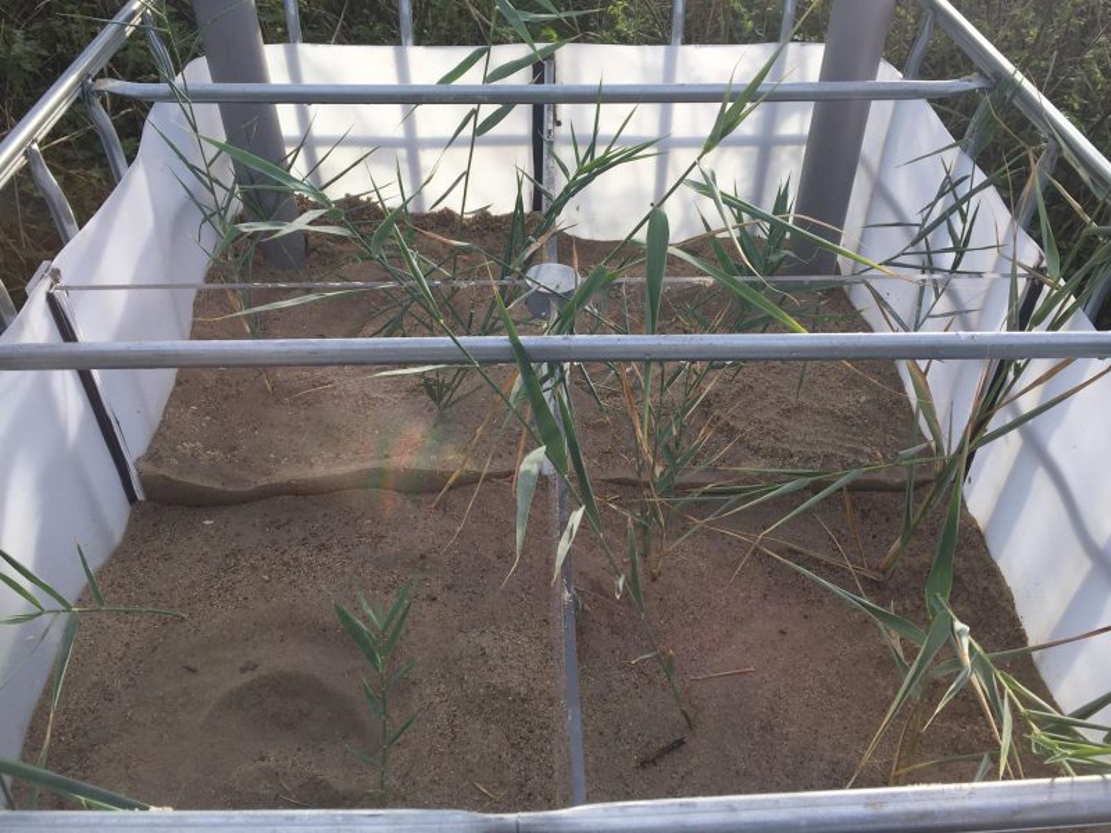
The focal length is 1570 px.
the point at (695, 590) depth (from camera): 1.91 m
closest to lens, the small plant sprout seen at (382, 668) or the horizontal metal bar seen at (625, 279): the small plant sprout
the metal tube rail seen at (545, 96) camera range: 1.98 m
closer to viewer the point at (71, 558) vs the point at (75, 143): the point at (71, 558)
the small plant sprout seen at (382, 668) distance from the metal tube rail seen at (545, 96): 0.78 m
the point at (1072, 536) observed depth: 1.81 m
